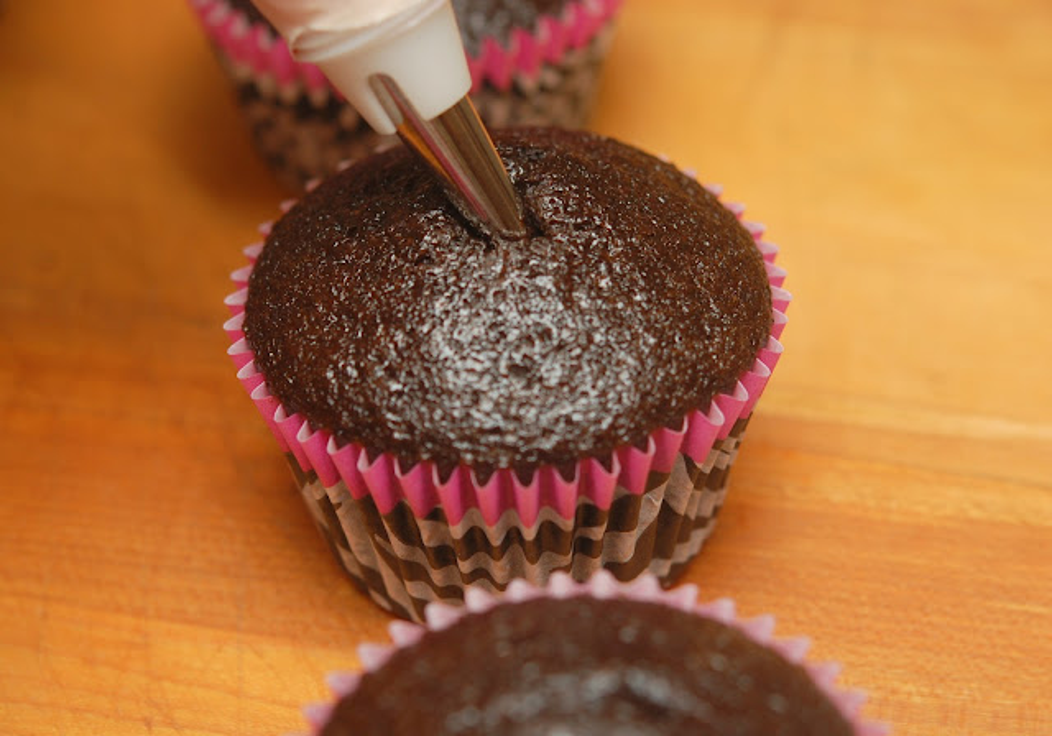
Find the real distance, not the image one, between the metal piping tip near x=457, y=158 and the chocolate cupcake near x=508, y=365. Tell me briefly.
I get 0.026 m.
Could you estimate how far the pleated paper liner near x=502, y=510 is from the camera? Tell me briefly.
That's 0.210 m.
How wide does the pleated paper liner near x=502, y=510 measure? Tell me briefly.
It's about 0.056 m across.
